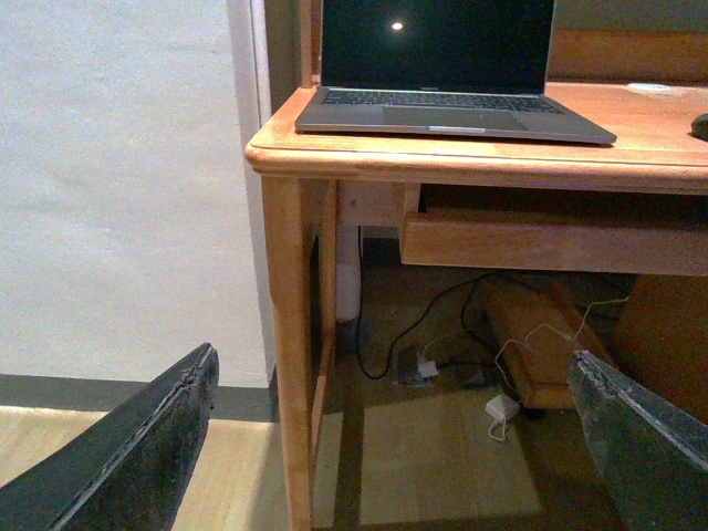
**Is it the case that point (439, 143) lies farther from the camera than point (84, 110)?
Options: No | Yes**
No

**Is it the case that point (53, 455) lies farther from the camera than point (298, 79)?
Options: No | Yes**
No

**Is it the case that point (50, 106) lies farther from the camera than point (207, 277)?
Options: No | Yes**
No

